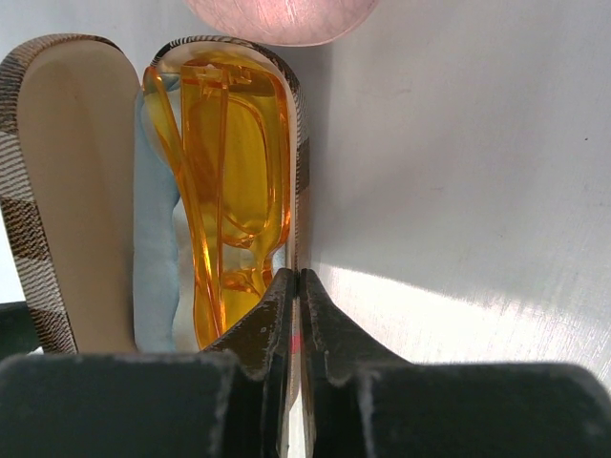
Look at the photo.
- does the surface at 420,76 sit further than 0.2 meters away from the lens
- No
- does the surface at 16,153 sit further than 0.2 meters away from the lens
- No
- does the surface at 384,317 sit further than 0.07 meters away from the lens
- Yes
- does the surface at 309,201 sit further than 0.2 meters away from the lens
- No
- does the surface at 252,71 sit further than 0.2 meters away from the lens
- No
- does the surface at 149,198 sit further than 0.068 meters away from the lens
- Yes
